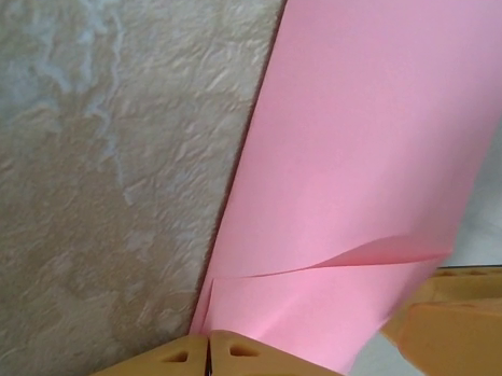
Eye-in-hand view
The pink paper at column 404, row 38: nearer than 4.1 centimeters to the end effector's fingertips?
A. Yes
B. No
B

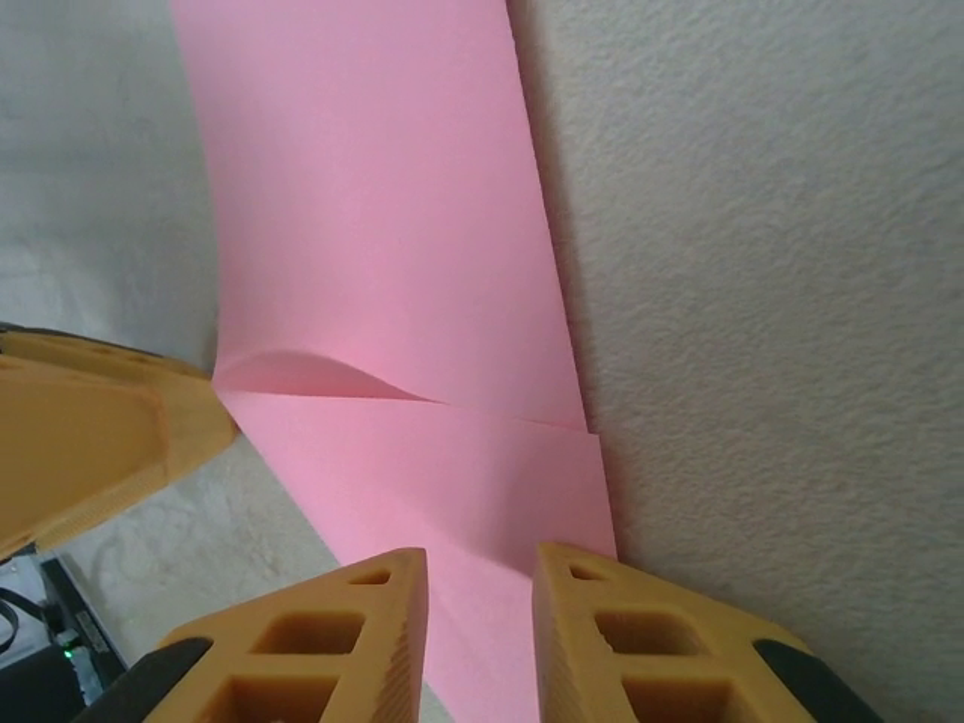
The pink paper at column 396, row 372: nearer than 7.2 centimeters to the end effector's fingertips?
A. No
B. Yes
B

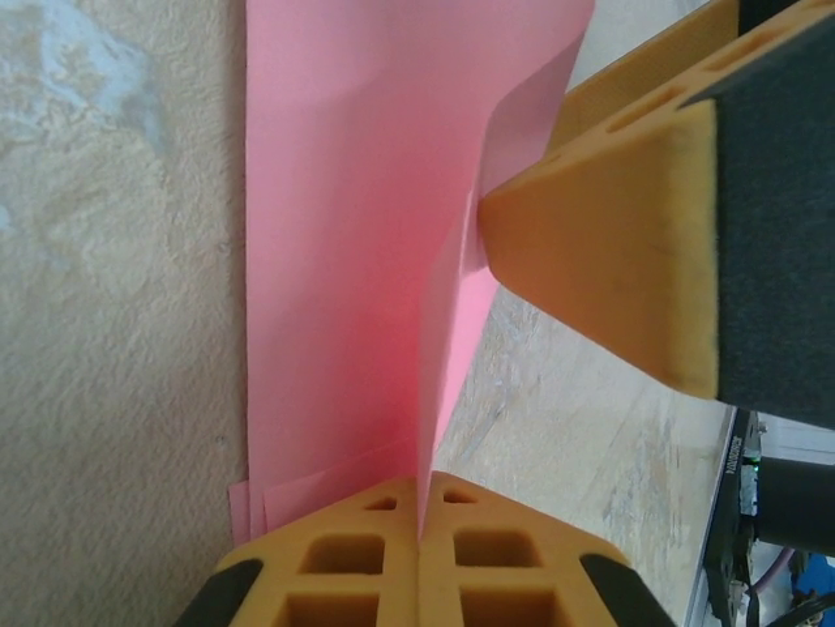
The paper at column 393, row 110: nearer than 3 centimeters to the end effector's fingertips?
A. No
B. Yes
A

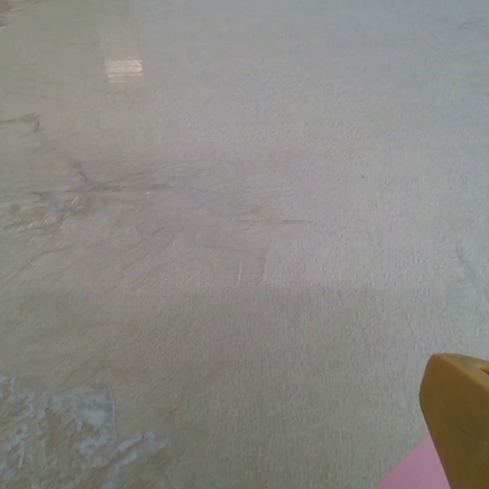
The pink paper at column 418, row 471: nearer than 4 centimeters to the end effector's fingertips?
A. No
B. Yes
A

